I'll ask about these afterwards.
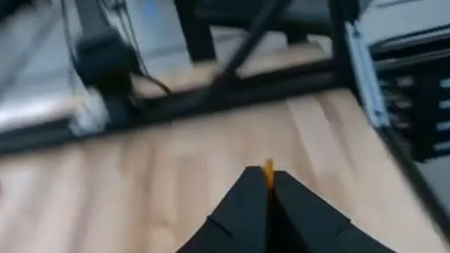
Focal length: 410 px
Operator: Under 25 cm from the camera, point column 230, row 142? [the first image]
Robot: Nope.
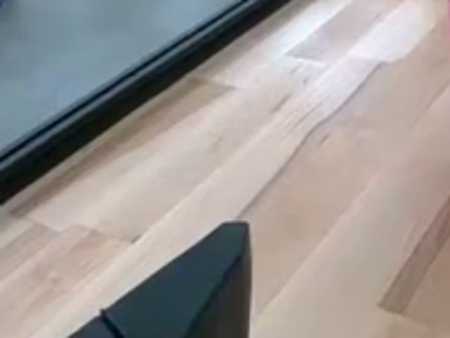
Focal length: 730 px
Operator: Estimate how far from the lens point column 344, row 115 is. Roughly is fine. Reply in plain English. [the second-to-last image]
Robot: It's roughly 59 cm from the lens.
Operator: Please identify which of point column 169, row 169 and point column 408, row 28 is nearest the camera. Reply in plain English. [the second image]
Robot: Point column 169, row 169 is closest.
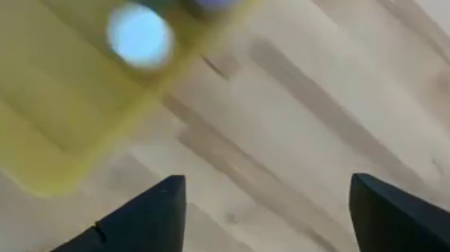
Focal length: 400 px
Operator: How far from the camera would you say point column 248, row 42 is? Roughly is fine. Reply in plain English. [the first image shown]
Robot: It's about 57 cm away.
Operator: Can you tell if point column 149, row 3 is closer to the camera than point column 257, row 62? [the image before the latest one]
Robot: Nope.
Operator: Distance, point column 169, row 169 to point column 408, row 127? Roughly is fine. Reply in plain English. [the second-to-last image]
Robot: Around 14 cm, point to point.
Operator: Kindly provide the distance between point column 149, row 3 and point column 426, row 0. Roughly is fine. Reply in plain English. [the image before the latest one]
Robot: roughly 213 cm
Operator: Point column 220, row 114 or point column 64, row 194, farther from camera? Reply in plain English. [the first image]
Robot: Point column 220, row 114.
